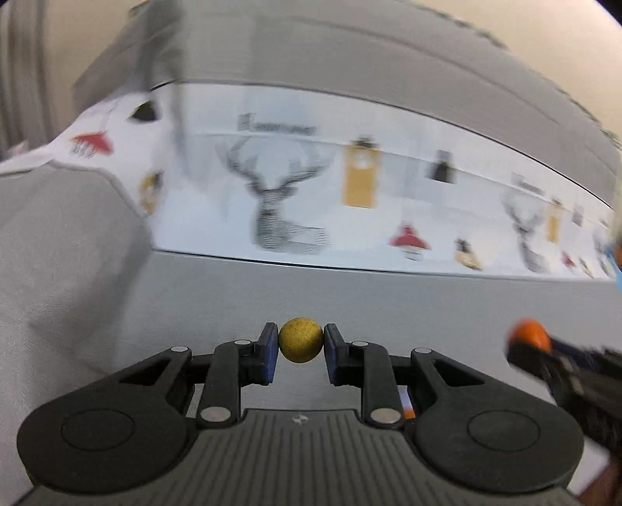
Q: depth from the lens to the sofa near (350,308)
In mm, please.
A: 392 millimeters.
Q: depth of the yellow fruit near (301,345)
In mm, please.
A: 128 millimeters.
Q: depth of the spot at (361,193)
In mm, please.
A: 495 millimeters.
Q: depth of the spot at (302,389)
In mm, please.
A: 299 millimeters.
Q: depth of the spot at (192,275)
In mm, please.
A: 376 millimeters.
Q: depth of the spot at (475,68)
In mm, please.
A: 419 millimeters.
